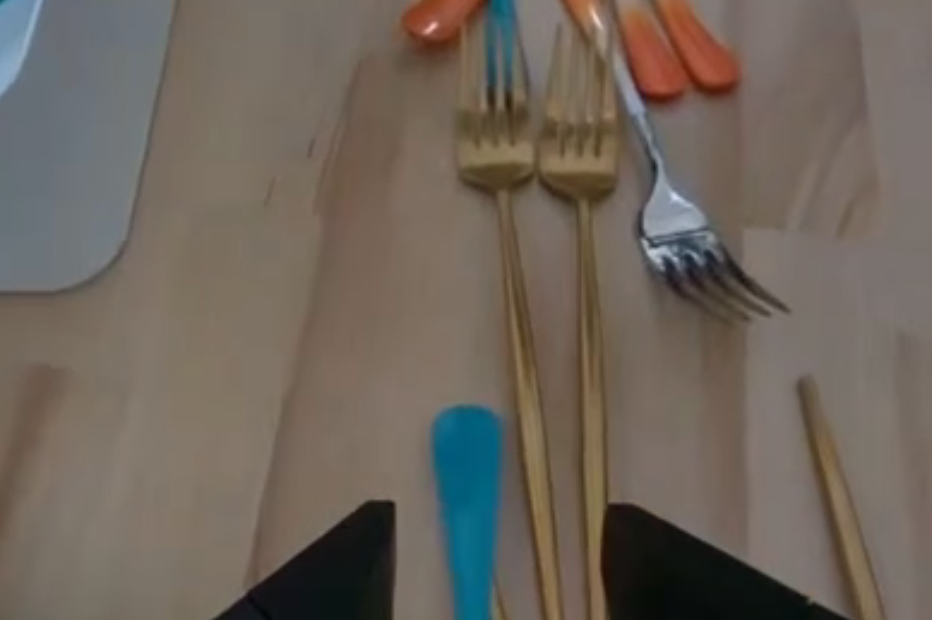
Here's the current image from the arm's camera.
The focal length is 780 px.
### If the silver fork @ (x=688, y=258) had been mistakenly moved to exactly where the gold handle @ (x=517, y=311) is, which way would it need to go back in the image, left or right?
right

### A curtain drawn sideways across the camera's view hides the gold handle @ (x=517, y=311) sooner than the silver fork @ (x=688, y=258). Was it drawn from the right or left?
left

